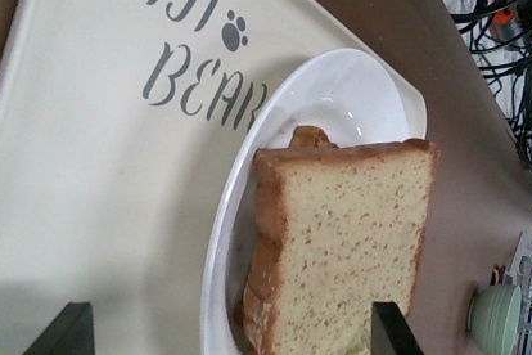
From the fingertips, the nearer of the plate seen at (342, 91) and the bread seen at (339, 211) is the bread.
